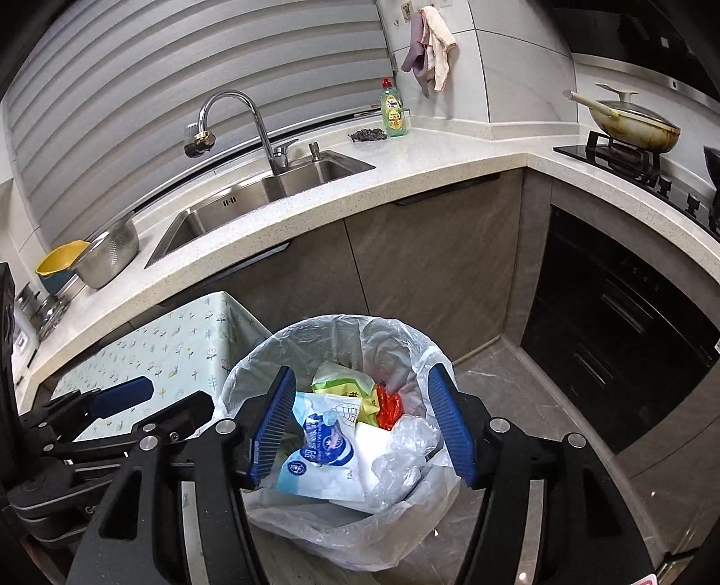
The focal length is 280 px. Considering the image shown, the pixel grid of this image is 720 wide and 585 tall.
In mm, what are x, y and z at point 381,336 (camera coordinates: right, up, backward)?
(24, -40, -326)

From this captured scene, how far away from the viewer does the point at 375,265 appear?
1.979 ft

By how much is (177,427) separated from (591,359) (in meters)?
0.922

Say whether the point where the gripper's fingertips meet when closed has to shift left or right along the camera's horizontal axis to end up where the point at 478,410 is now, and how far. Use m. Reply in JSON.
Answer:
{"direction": "right", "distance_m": 0.039}

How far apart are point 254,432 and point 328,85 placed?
1130 mm

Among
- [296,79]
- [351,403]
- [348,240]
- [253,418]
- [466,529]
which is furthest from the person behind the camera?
[296,79]

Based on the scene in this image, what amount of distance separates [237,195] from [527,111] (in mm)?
1002

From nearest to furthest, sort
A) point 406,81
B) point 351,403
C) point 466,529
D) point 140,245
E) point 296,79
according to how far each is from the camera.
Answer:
1. point 351,403
2. point 466,529
3. point 140,245
4. point 296,79
5. point 406,81

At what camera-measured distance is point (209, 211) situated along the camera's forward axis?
31.99 inches

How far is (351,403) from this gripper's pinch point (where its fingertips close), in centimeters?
17.8

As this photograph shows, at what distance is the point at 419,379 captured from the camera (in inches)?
10.83

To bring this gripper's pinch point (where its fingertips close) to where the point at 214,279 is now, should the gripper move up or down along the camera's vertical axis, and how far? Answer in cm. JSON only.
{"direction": "up", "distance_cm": 7.8}

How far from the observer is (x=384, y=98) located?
2.498ft

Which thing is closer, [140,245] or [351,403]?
[351,403]

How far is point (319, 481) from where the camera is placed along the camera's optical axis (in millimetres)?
232

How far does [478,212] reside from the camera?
2.044ft

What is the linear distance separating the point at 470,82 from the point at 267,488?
0.983 meters

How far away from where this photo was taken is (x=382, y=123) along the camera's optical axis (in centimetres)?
92.3

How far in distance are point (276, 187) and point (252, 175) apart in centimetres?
12.9

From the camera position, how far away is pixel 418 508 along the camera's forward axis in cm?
17.0

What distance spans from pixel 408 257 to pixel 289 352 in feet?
1.259

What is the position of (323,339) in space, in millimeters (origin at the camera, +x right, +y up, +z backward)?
(-49, -46, -350)

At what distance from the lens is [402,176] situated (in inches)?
19.63

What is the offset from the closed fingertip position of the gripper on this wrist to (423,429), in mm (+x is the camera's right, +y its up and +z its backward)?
(59, -87, -118)

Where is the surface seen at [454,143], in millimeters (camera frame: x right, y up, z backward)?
(259, 445, -659)

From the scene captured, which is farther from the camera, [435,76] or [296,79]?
[296,79]

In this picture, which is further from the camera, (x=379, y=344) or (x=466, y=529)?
(x=466, y=529)
